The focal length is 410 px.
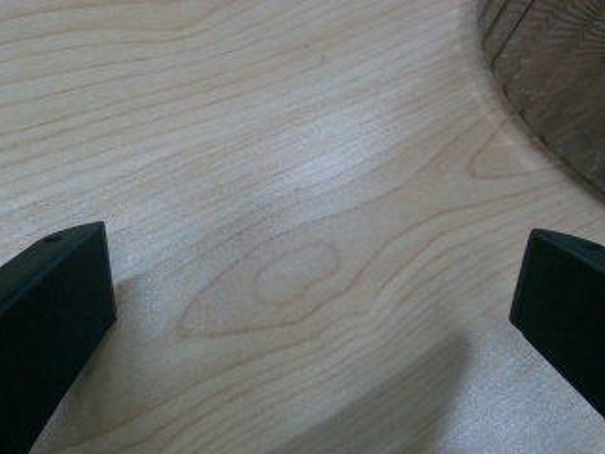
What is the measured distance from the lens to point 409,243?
0.374ft

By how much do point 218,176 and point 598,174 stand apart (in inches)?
4.57

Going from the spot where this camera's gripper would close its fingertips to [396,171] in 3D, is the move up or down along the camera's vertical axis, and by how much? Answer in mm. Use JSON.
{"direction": "up", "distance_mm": 24}

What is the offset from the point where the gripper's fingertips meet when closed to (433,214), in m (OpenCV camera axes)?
(0.036, -0.011, 0.006)

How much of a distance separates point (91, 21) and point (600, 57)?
15.4 cm

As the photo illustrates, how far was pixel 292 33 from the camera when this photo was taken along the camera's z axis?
145 mm

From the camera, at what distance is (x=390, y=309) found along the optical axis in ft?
0.343

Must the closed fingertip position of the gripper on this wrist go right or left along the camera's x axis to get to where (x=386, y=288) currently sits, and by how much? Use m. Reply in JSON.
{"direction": "right", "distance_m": 0.020}

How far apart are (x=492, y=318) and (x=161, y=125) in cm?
10.5

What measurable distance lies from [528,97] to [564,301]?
0.087 metres

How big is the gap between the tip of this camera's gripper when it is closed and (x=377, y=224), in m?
0.021

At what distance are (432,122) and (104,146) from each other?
101mm

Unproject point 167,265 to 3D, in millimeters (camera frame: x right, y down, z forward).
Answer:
(-33, 10, 99)

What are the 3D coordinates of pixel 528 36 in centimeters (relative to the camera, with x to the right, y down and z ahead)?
(7.2, -6.1, 13.5)

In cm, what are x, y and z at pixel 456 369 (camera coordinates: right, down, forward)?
(3.7, 3.4, 10.1)

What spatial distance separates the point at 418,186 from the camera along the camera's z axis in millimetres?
123

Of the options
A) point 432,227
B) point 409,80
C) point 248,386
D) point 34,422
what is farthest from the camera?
point 409,80

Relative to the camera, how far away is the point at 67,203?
102mm

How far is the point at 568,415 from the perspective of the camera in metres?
0.101

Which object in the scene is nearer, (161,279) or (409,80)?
(161,279)

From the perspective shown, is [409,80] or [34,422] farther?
[409,80]

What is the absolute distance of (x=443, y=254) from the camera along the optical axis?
114 millimetres

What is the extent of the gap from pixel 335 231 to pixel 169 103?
0.207 feet

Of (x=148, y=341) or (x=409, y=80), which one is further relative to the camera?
(x=409, y=80)

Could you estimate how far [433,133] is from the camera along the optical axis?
13.4 centimetres

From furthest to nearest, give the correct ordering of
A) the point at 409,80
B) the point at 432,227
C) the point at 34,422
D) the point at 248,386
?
the point at 409,80 → the point at 432,227 → the point at 248,386 → the point at 34,422

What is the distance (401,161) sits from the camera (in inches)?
4.98
